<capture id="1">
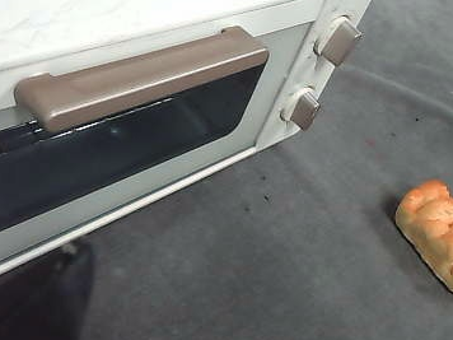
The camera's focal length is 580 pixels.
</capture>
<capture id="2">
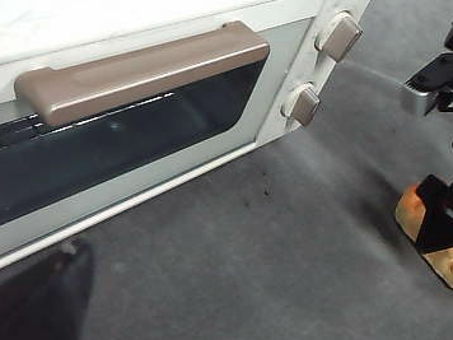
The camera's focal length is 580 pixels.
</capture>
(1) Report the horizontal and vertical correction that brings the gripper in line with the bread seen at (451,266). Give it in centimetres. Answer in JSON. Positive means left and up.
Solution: {"left_cm": -14.3, "up_cm": -22.6}
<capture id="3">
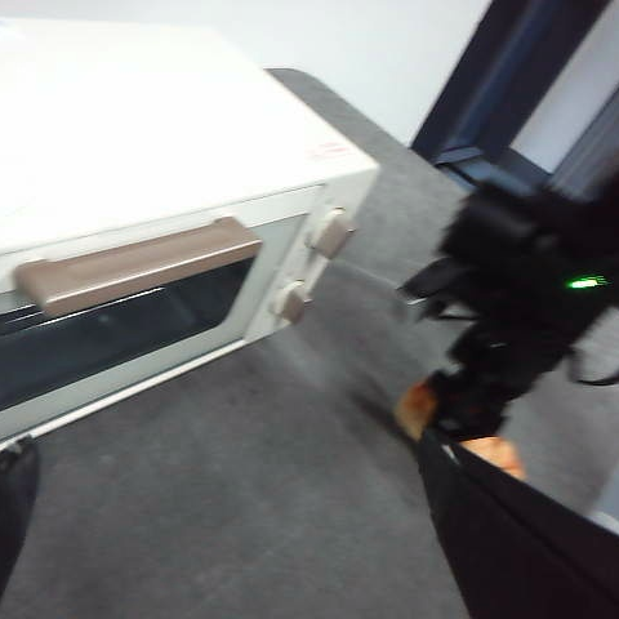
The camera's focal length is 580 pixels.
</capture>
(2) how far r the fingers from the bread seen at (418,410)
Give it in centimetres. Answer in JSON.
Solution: {"result_cm": 41.0}
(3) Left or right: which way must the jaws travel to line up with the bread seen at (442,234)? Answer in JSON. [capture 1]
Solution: {"result": "right"}
